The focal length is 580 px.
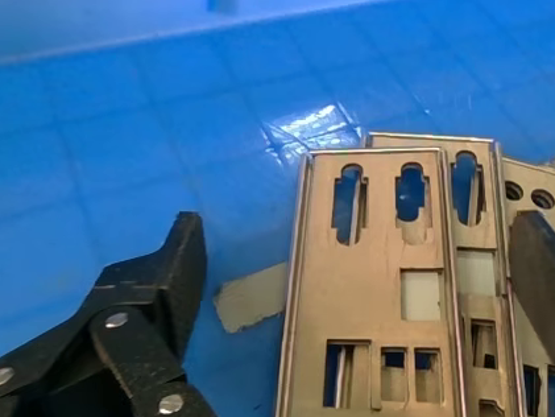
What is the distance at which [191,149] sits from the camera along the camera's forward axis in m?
0.22

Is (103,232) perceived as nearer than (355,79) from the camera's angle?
Yes

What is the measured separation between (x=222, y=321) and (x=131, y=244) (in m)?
0.04

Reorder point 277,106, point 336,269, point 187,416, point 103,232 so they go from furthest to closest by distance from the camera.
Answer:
point 277,106, point 103,232, point 336,269, point 187,416

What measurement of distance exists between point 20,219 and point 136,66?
0.08 meters

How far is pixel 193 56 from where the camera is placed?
247mm

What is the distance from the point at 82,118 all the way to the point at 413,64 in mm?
142

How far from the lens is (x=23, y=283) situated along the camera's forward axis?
0.18 m

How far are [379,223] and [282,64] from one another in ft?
0.33

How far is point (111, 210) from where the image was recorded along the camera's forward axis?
0.656ft

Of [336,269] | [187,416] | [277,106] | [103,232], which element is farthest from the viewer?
[277,106]

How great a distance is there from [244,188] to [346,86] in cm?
6.9

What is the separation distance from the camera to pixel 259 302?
18.3 cm

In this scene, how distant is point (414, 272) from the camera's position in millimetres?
169

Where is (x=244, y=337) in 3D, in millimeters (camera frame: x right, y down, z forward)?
(-10, 39, 177)

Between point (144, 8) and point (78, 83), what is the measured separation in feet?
0.13

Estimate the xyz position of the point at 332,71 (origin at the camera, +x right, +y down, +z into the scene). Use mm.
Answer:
(24, -59, 247)

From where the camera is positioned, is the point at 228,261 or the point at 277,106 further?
the point at 277,106

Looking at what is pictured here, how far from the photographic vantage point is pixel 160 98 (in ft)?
0.76

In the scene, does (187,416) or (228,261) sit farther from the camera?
(228,261)

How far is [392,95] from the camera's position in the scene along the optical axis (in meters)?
0.24

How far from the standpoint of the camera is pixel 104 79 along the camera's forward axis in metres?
0.23

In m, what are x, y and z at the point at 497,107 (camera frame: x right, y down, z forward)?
(0.095, -0.044, 0.241)
